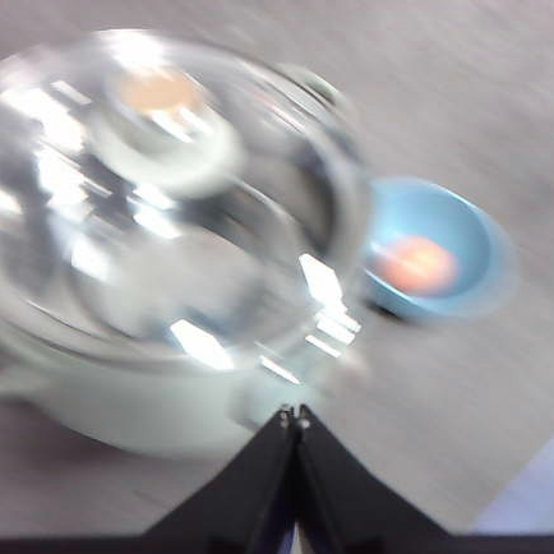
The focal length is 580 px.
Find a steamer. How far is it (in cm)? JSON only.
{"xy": [133, 308], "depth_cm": 37.4}
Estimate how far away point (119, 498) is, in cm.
38.1
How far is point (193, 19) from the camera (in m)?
0.65
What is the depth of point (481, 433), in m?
0.42
